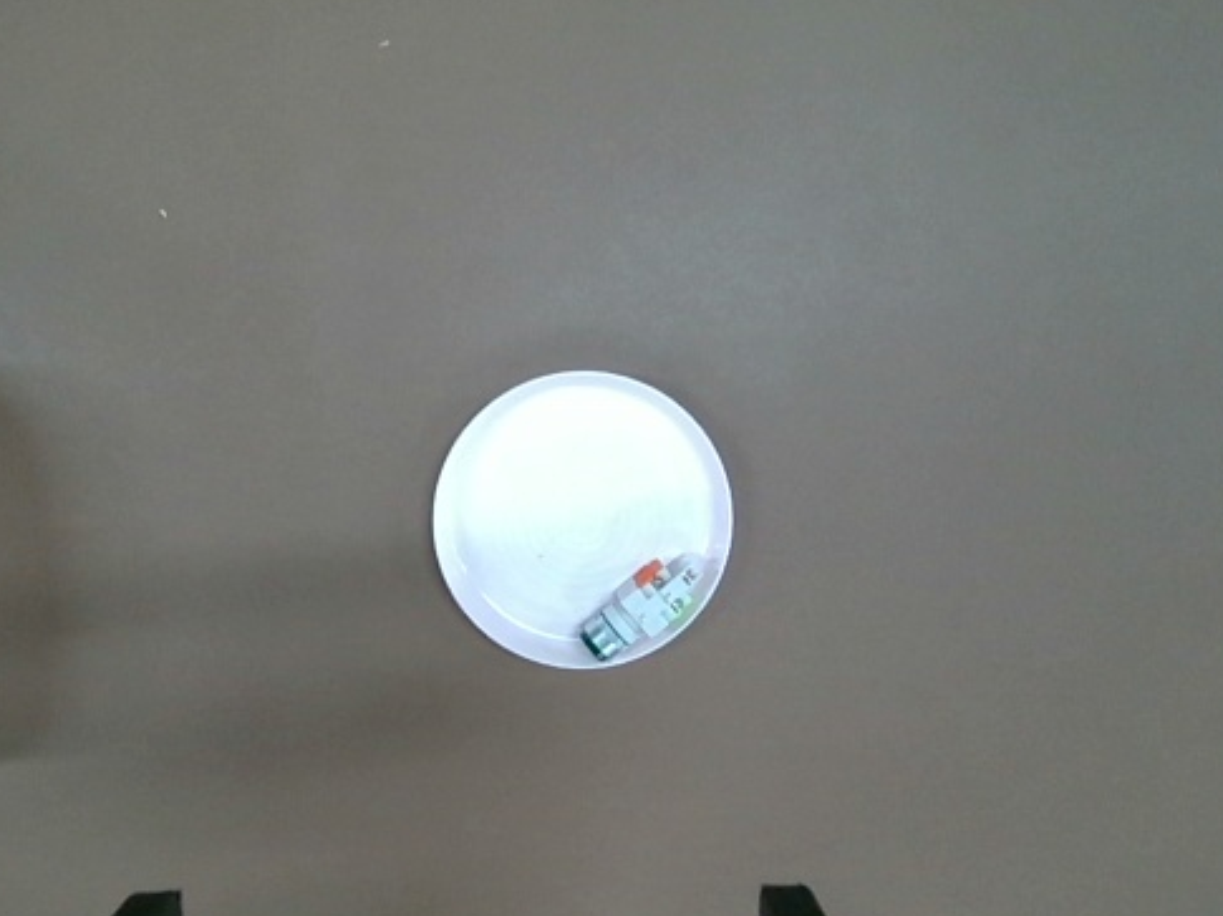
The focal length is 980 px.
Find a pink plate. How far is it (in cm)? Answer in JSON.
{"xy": [583, 521], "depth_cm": 61.2}
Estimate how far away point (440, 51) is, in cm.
57.4
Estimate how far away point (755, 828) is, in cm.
64.5
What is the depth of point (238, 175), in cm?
58.6
